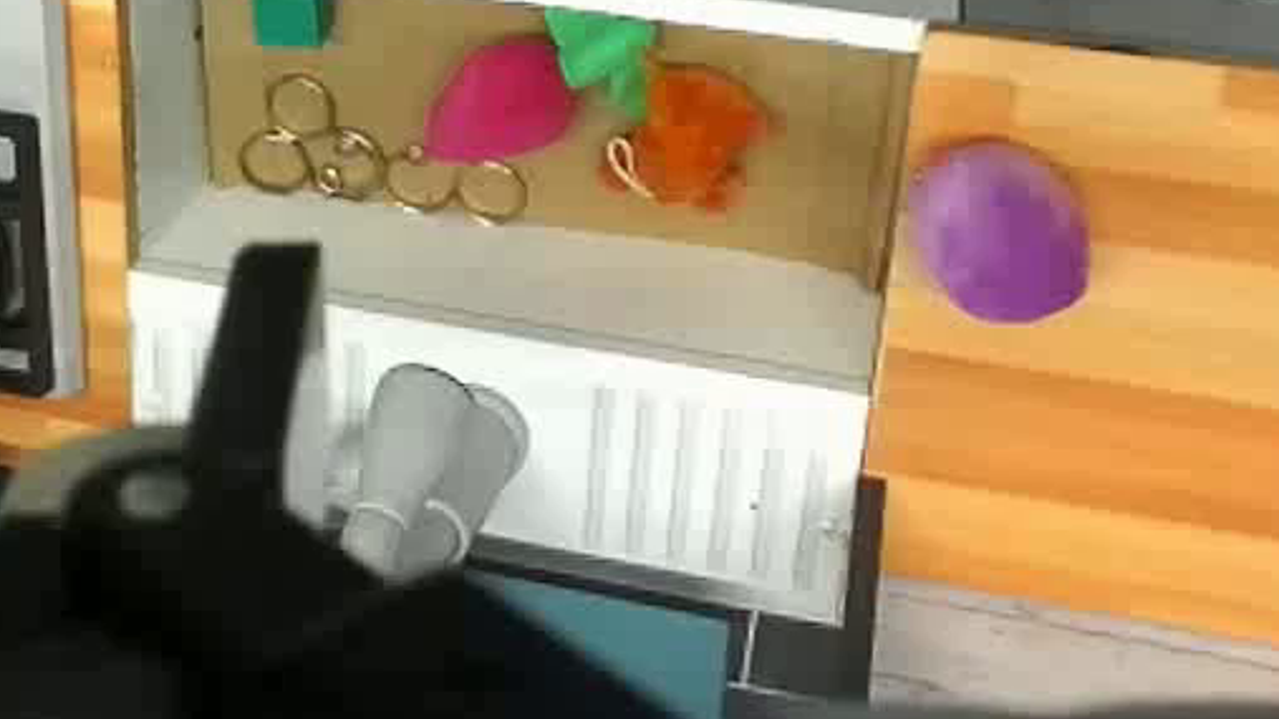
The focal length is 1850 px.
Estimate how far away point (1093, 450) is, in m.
0.742
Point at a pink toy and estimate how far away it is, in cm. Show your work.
Pixel: (498, 114)
Endpoints: (428, 122), (564, 83)
Span in the image = √((564 - 428)² + (122 - 83)²) = 141 px
Real span ≈ 6.6 cm
Distance from the camera = focal length × real span / span in the image = 1850 × 6.6 / 141 = 86.6 cm
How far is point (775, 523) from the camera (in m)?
0.791
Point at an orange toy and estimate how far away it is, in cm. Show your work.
Pixel: (677, 160)
Endpoints: (657, 199), (720, 73)
Span in the image = √((720 - 657)² + (199 - 73)²) = 141 px
Real span ≈ 6.5 cm
Distance from the camera = focal length × real span / span in the image = 1850 × 6.5 / 141 = 85.3 cm
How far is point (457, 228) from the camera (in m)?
0.891
